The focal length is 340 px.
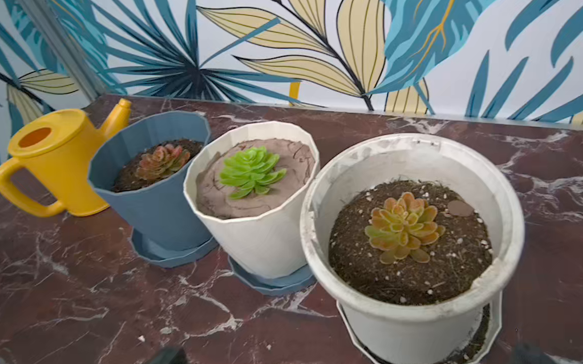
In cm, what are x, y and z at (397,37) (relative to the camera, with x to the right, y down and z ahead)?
(16.8, -21.3, 51.0)

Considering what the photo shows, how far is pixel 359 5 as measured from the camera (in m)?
0.50

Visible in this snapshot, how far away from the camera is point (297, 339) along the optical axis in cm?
35.8

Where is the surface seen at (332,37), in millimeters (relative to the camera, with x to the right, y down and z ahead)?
(72, -225, 555)

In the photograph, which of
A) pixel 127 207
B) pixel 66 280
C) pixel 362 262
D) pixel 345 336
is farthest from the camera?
pixel 66 280

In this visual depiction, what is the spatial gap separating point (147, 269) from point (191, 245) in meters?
0.06

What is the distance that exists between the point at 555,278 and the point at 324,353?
9.87 inches

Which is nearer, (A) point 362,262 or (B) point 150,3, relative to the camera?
(A) point 362,262

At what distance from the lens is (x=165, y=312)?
422mm

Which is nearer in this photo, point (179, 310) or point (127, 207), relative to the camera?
point (127, 207)

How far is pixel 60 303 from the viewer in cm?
47.0

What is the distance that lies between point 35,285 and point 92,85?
51.5 cm

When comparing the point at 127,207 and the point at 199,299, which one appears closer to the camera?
the point at 127,207

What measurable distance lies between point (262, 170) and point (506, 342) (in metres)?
0.28

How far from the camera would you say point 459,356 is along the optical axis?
0.985 feet

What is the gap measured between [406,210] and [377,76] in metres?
0.35

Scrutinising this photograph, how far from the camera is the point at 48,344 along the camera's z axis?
0.43 metres

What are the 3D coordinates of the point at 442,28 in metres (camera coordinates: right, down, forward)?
(0.226, -0.215, 0.472)

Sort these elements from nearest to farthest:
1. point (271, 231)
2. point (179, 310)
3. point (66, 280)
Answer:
point (271, 231), point (179, 310), point (66, 280)

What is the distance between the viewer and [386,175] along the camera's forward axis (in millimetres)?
329

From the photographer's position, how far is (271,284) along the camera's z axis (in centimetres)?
39.8

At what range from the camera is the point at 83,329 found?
1.427 ft

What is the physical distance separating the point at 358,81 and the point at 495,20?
23.1 centimetres
